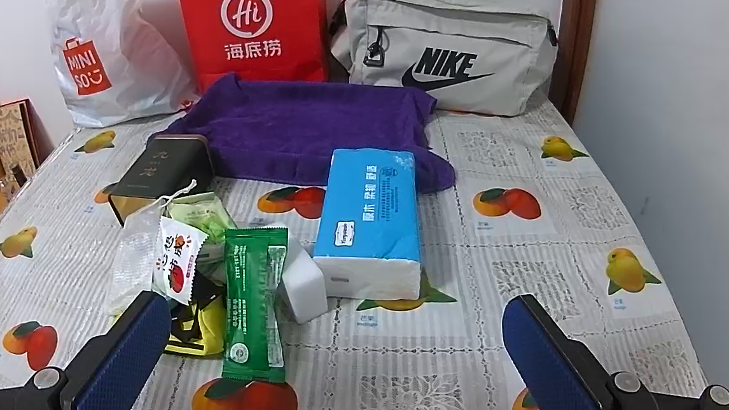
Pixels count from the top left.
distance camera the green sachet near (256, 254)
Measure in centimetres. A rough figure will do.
I'd estimate 31 centimetres.

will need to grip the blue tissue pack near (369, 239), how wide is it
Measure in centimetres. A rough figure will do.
Around 9 centimetres across.

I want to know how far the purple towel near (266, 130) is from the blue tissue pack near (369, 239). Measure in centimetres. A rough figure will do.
roughly 31 centimetres

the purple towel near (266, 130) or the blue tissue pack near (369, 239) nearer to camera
The blue tissue pack sits closer.

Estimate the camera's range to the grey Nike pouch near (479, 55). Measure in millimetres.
Depth: 553 millimetres.

